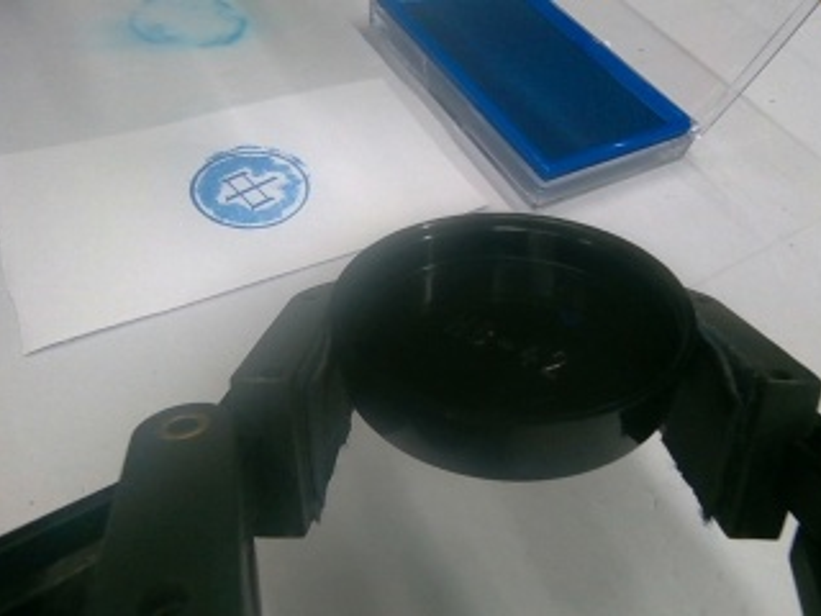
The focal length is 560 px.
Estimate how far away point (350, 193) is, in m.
0.201
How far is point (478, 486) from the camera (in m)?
0.147
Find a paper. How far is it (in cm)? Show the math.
Location: (152, 216)
Endpoints: (4, 256), (422, 130)
Span in the image = √((422 - 4)² + (256 - 130)²) = 437 px
Physical span ≈ 14.8 cm
Distance = focal length · physical span / span in the image = 560 · 14.8 / 437 = 19.0 cm
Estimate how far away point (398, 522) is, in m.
0.139
